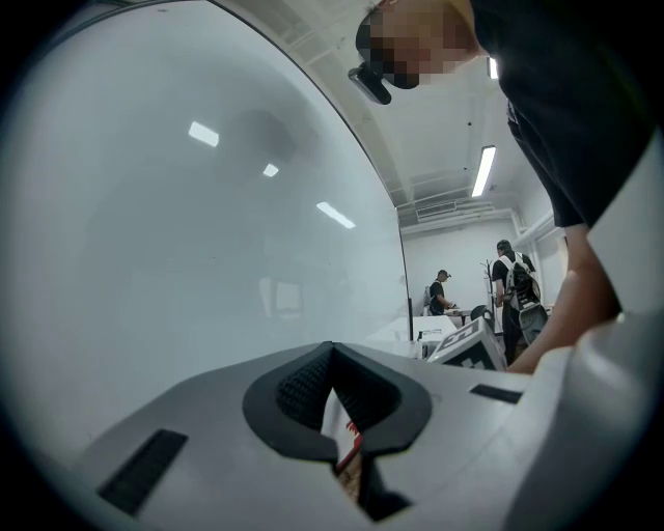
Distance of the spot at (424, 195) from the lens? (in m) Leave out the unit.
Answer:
3.262
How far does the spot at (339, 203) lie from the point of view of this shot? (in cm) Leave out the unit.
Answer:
29.6
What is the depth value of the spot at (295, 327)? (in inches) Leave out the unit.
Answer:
6.6
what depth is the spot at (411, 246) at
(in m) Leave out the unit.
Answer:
3.889
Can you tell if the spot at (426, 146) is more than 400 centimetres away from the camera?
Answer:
No
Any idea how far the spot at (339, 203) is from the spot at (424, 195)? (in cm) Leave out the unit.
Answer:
402.0
